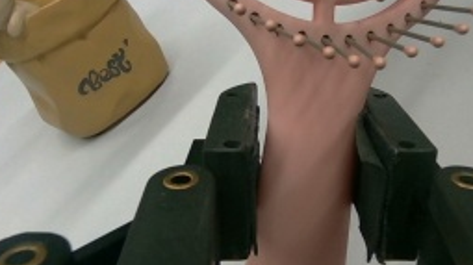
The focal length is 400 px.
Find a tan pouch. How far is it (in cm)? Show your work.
Pixel: (86, 62)
Opposite edges: (22, 81), (133, 11)
Apparent size = sqrt((133 - 22)**2 + (81 - 11)**2) = 131 px
Actual size ~ 7.1 cm
Depth = focal length * actual size / apparent size = 400 * 7.1 / 131 = 21.7 cm
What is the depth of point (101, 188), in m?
0.215
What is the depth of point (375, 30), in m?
0.095
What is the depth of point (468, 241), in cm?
6.1
